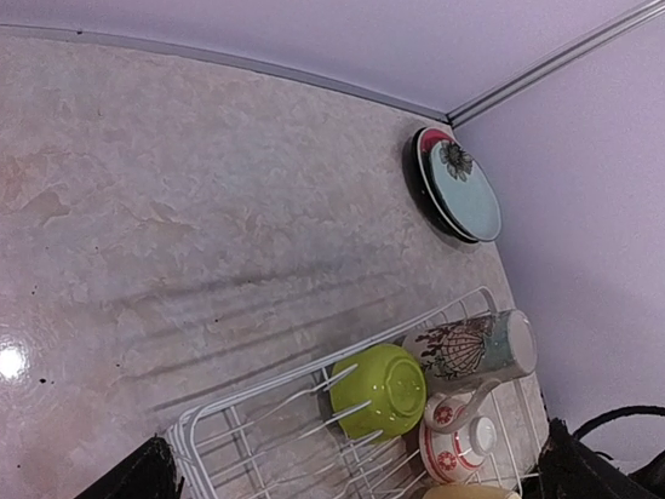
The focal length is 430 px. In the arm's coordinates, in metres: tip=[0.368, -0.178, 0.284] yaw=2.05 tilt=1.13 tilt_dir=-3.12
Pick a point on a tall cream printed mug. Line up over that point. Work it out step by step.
Tall cream printed mug: pixel (469, 355)
Spot straight below the gripper: (116, 444)
Offset right in the image ≈ 0.310 m
Offset up in the image ≈ 0.103 m
Image right, in the arm's axes = (cos(yaw), sin(yaw)) = (cos(2.05), sin(2.05)) = (-0.461, 0.887)
Image up, in the arm's axes = (-sin(yaw), cos(yaw)) = (-0.887, -0.461)
Move = offset right × image right + offset up × image up = 0.310 × (-0.461, 0.887) + 0.103 × (-0.887, -0.461) = (-0.234, 0.227) m
Target = tip + move = (0.368, -0.178) + (-0.234, 0.227) = (0.134, 0.049) m
Length of the move = √((-0.234)² + 0.227²) = 0.326 m
Lined up before moving (within 0.02 m)? 0.326 ≥ 0.02, so no
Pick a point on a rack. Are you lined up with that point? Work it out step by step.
Rack: pixel (270, 466)
Spot straight below the gripper: (116, 444)
Offset right in the image ≈ 0.144 m
Offset up in the image ≈ -0.007 m
Image right, in the arm's axes = (cos(yaw), sin(yaw)) = (cos(2.05), sin(2.05)) = (-0.461, 0.887)
Image up, in the arm's axes = (-sin(yaw), cos(yaw)) = (-0.887, -0.461)
Move = offset right × image right + offset up × image up = 0.144 × (-0.461, 0.887) + (-0.007) × (-0.887, -0.461) = (-0.060, 0.131) m
Target = tip + move = (0.368, -0.178) + (-0.060, 0.131) = (0.308, -0.047) m
Length of the move = √((-0.060)² + 0.131²) = 0.144 m
Lined up (within 0.02 m)? 0.144 ≥ 0.02, so no
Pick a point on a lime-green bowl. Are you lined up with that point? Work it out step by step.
Lime-green bowl: pixel (389, 379)
Spot straight below the gripper: (116, 444)
Offset right in the image ≈ 0.229 m
Offset up in the image ≈ 0.077 m
Image right, in the arm's axes = (cos(yaw), sin(yaw)) = (cos(2.05), sin(2.05)) = (-0.461, 0.887)
Image up, in the arm's axes = (-sin(yaw), cos(yaw)) = (-0.887, -0.461)
Move = offset right × image right + offset up × image up = 0.229 × (-0.461, 0.887) + 0.077 × (-0.887, -0.461) = (-0.174, 0.168) m
Target = tip + move = (0.368, -0.178) + (-0.174, 0.168) = (0.194, -0.010) m
Length of the move = √((-0.174)² + 0.168²) = 0.242 m
Lined up (within 0.02 m)? 0.242 ≥ 0.02, so no
